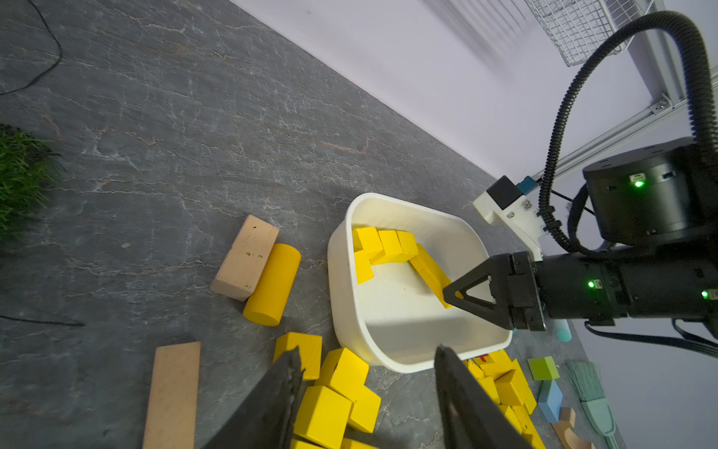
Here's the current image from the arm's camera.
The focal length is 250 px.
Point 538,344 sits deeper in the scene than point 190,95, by 204 millimeters.
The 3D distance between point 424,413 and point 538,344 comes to 339 millimeters.
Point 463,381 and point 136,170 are 272 millimeters apart.
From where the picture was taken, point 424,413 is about 270 millimeters away.
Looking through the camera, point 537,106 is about 624 millimeters away.
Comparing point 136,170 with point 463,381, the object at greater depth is point 136,170.
